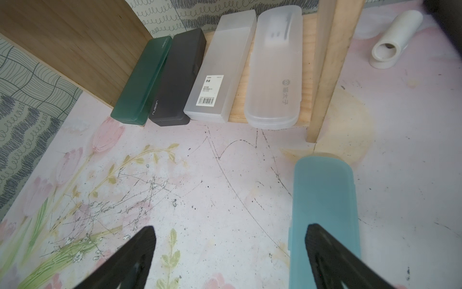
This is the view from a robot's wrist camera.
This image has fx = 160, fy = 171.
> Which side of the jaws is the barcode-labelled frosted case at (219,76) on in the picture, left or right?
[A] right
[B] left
B
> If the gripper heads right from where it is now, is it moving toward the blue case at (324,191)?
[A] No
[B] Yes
B
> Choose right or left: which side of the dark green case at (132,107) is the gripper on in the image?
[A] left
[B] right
B
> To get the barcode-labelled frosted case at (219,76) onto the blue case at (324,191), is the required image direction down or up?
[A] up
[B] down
B
